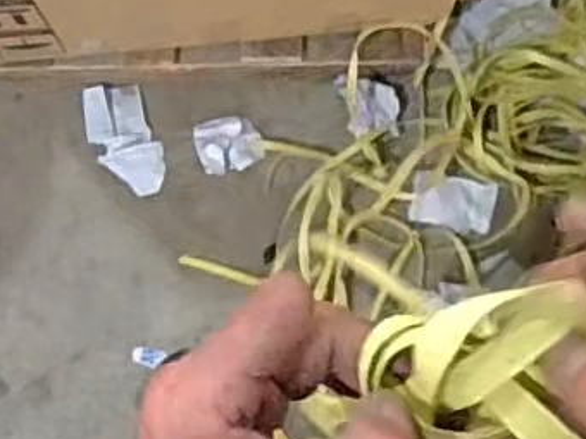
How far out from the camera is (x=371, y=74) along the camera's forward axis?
1322mm

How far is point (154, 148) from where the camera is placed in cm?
138.9

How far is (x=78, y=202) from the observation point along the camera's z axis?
1393 millimetres

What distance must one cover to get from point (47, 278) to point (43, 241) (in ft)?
0.174

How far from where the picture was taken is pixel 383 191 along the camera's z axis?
3.973 feet

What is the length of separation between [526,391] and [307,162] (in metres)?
1.143

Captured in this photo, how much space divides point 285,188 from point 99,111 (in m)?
0.291

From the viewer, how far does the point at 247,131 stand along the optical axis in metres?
1.404

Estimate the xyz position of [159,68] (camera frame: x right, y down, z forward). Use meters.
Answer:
(-0.184, -0.209, 1.320)

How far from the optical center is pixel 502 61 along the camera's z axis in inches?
54.71

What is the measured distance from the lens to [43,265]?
1.396 meters

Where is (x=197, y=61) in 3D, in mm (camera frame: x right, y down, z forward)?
(-137, -228, 1382)

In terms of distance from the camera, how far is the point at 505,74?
1.390 m

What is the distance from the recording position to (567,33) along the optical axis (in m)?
1.377

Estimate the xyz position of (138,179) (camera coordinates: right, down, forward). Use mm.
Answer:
(-223, -57, 1388)

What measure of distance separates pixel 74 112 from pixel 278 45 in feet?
1.033
